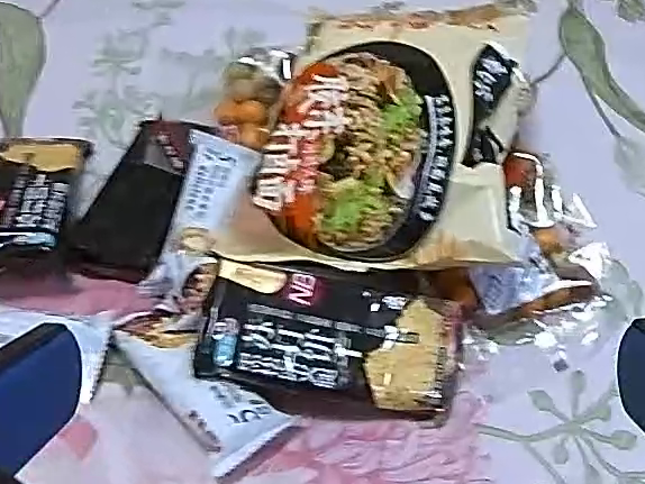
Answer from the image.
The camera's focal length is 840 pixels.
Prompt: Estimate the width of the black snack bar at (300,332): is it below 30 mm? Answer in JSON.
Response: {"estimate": false}

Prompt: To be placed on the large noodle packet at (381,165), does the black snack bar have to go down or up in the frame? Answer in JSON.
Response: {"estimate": "up"}

